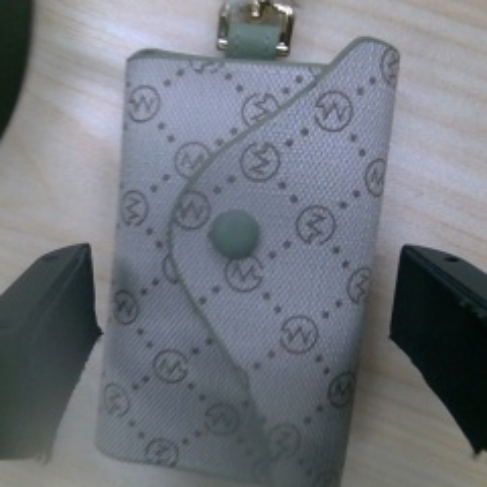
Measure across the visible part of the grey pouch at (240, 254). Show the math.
Real span ≈ 5.8 cm
Edges: (117, 245), (368, 265)
Apparent span = √((368 - 117)² + (265 - 245)²) = 252 px
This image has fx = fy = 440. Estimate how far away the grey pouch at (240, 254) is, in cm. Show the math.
Distance from the camera = focal length · real span / apparent span = 440 · 5.8 / 252 = 10.1 cm
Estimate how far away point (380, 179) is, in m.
0.097
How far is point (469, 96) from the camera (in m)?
0.112
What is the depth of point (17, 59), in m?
0.118
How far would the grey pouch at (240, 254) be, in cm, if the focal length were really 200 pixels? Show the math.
Distance from the camera = focal length · real span / apparent span = 200 · 5.8 / 252 = 4.6 cm
